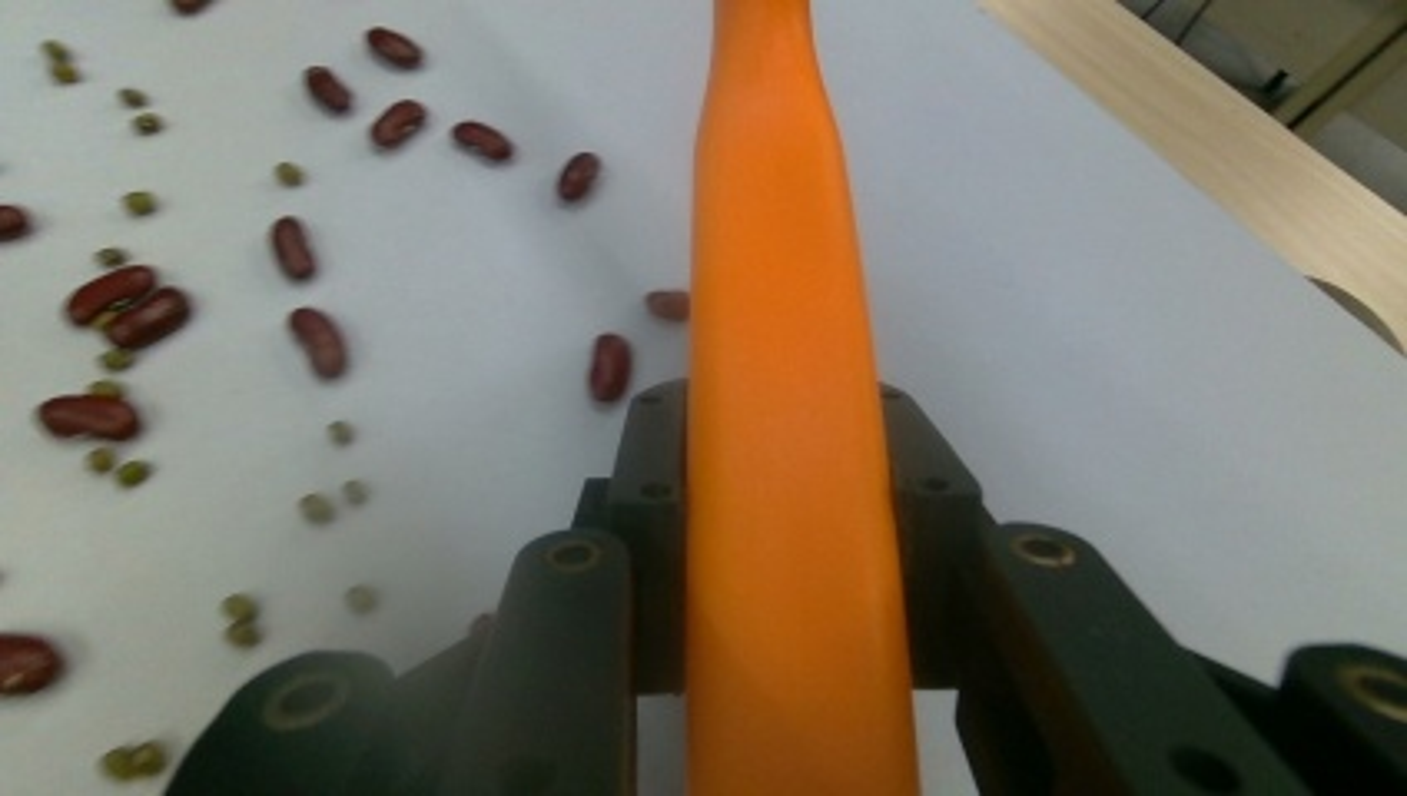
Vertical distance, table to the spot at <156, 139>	0.0 inches
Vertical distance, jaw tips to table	1.4 inches
